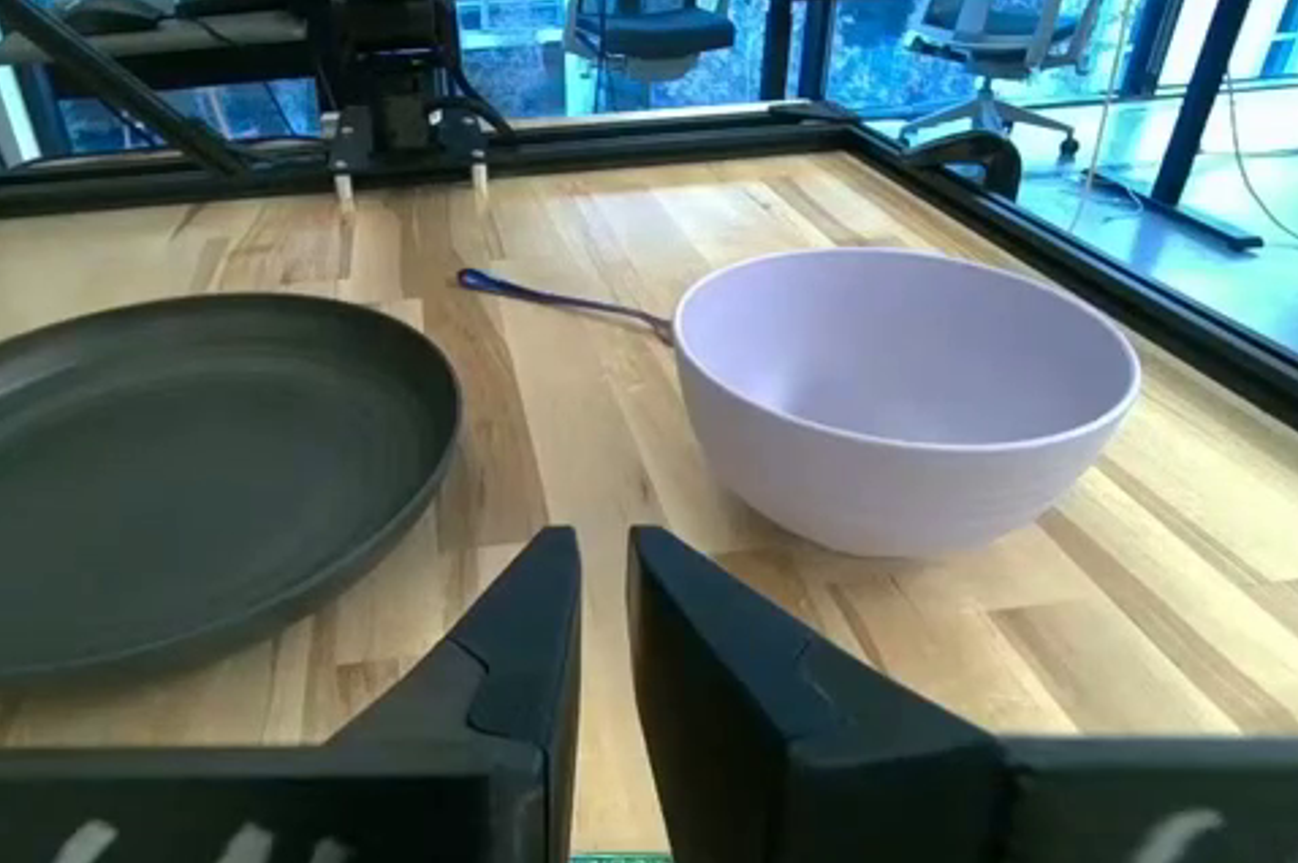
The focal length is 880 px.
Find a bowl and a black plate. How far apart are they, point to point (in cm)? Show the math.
Bowl: at (911, 384), depth ~ 36.0 cm
Black plate: at (109, 500), depth ~ 34.9 cm
Offset across the image ~ 32.7 cm
Depth offset = 36.0 - 34.9 = 1.1 cm
Total distance = sqrt(offset across the image**2 + depth offset**2) = sqrt(32.7**2 + 1.1**2) = 32.7 cm
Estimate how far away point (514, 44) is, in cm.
332.7
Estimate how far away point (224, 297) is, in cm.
44.1
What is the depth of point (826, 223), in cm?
59.8
